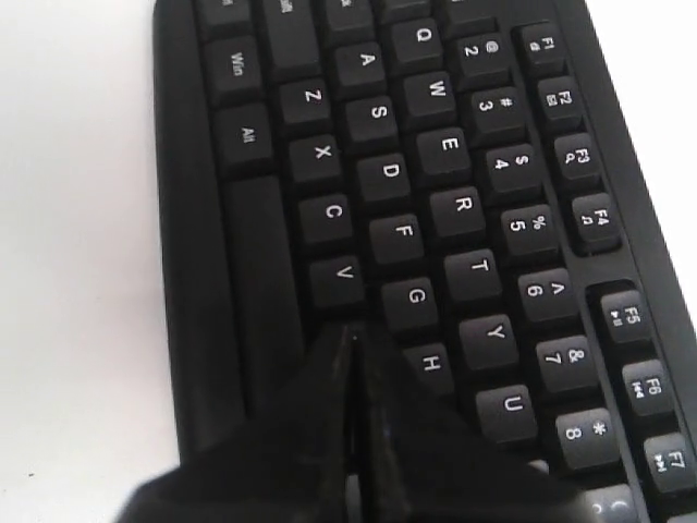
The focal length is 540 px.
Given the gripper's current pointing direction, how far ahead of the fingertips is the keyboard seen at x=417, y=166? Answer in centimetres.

About 5.9 cm

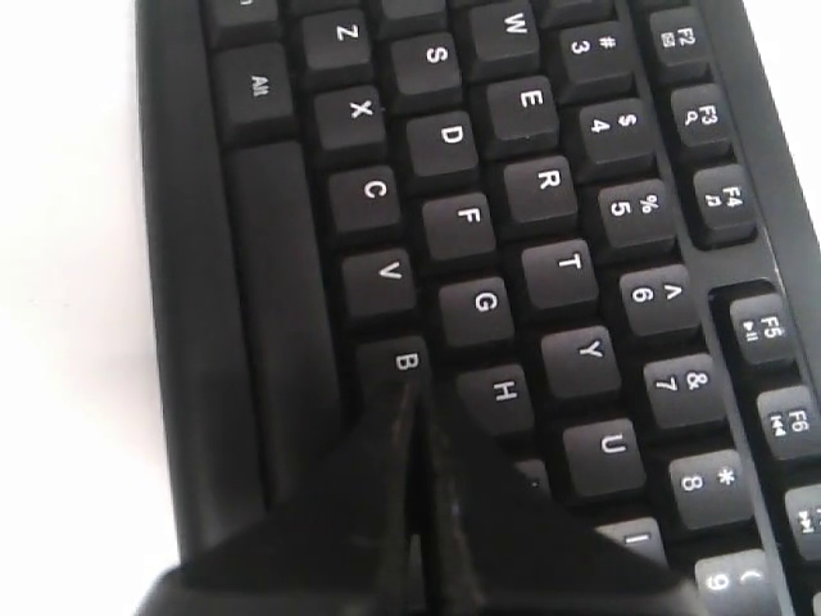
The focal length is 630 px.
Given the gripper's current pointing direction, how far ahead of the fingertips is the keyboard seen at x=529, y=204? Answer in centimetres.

About 3.5 cm

